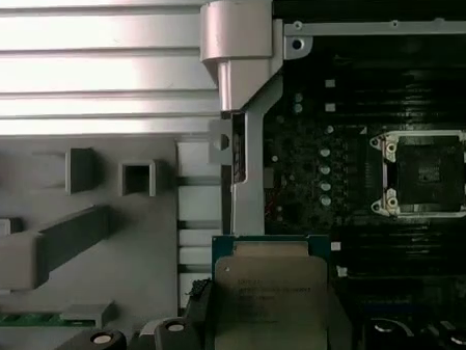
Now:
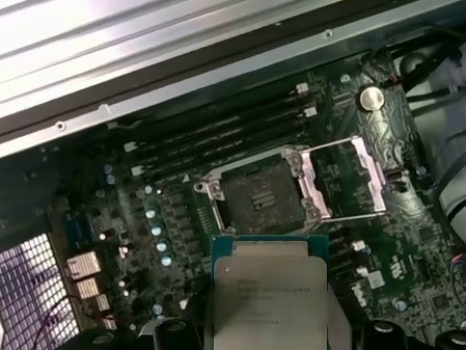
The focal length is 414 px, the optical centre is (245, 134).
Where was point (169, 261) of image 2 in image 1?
[329, 202]
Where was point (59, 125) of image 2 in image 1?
[394, 23]
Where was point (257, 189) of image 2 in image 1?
[427, 162]
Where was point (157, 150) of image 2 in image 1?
[346, 96]
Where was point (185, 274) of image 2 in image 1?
[334, 220]
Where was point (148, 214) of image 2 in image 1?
[323, 152]
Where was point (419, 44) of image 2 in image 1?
out of view
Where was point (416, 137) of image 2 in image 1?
out of view
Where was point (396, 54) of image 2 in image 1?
out of view
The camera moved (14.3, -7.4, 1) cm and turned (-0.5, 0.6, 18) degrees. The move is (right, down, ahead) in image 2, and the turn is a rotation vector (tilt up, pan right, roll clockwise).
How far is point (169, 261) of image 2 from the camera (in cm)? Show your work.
Same point in image 1: (329, 202)
Lens distortion: small
With the camera's turn undone = (329, 202) rotated by (0.5, -0.6, -18) degrees = (341, 170)
Shift in x = 341 - 169 = 172 px
Pixels from centre = 341 - 245 = 96 px
Depth = (focal length * move right - pixels from centre * move ahead) / shift = (414 * 14.3 - 96 * 1) / 172 = (5920.2 - 96) / 172 = 5824.2 / 172 = 33.9 cm
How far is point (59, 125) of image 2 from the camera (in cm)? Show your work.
Same point in image 1: (394, 23)
Lens distortion: small
With the camera's turn undone = (394, 23) rotated by (0.5, -0.6, -18) degrees = (348, -20)
Shift in x = 348 - 59 = 289 px
Pixels from centre = 348 - 245 = 103 px
Depth = (focal length * move right - pixels from centre * move ahead) / shift = (414 * 14.3 - 103 * 1) / 289 = (5920.2 - 103) / 289 = 5817.2 / 289 = 20.1 cm
